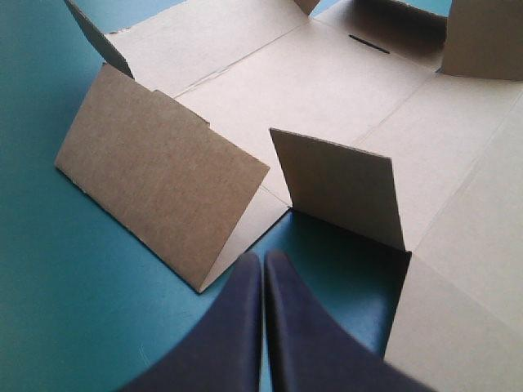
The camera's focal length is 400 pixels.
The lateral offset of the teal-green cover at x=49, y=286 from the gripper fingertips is 15 centimeters to the left.
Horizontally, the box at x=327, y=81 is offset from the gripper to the right.
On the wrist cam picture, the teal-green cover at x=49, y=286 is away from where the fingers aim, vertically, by 10 centimeters down.
